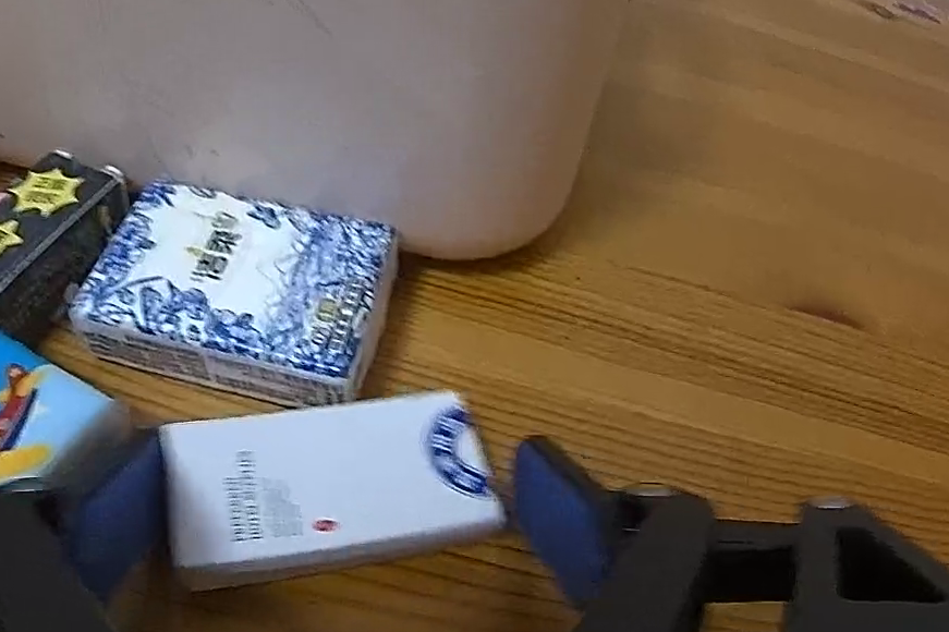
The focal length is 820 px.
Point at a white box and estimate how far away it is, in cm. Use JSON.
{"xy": [325, 503], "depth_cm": 13.6}
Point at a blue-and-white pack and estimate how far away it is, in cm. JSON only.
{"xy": [238, 296], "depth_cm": 17.1}
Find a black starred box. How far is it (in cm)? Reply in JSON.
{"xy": [31, 231], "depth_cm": 18.4}
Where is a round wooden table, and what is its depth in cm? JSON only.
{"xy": [793, 264], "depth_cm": 21.6}
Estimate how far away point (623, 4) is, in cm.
16.1
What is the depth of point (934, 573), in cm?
6.6
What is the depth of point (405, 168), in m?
0.18
